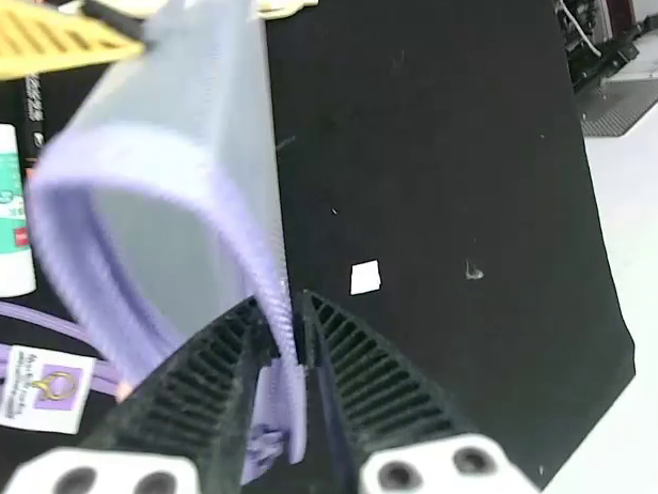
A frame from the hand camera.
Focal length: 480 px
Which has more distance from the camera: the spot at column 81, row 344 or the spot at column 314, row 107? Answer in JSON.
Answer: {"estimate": "spot at column 314, row 107"}
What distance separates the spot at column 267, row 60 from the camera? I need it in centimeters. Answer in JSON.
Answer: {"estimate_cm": 29.7}
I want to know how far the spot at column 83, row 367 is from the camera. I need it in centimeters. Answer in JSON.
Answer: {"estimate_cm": 26.9}
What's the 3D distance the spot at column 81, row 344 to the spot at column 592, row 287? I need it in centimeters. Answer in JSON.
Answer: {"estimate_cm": 46.8}
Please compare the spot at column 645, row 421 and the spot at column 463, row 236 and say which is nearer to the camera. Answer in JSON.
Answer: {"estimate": "spot at column 463, row 236"}
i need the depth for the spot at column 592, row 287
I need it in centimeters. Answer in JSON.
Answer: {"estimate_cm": 50.0}
